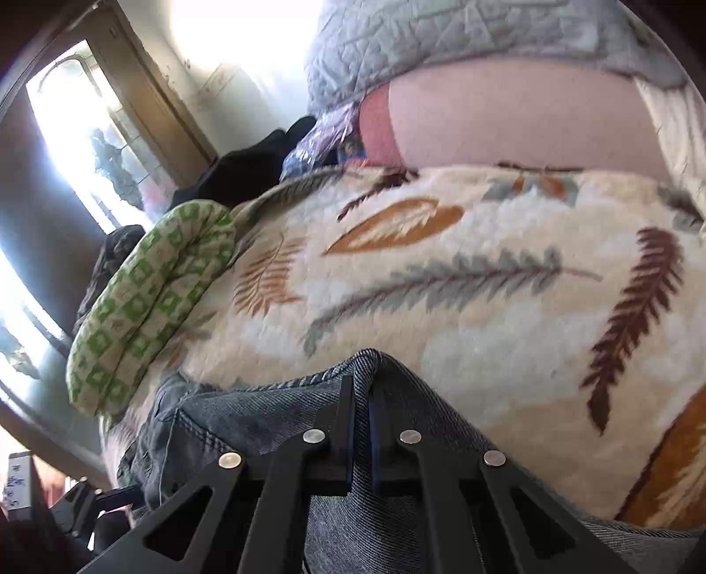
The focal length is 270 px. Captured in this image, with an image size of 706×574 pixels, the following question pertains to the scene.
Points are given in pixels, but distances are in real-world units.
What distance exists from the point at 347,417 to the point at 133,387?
461 mm

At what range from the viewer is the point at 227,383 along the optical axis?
0.258 metres

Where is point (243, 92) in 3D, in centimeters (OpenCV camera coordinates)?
(-43.5, -83.2, 70.7)

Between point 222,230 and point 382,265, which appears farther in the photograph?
point 222,230

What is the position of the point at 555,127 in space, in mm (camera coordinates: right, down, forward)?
(258, -240, 219)

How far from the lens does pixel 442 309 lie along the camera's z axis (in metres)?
0.206

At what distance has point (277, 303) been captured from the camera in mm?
313

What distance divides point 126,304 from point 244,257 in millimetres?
229

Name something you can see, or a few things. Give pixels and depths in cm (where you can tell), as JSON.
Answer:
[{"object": "bright window", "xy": [66, 133]}, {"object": "pants", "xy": [375, 367], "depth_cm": 13.7}]

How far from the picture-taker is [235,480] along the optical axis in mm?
58

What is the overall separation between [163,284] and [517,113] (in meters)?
0.622

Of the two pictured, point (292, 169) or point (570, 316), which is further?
point (292, 169)

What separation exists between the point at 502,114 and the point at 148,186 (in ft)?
3.941

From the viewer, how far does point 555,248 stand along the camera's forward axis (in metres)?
0.189

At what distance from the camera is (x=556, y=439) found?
111 millimetres

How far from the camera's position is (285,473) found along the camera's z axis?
61 mm

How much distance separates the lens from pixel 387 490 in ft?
0.209

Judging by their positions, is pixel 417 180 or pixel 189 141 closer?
pixel 417 180
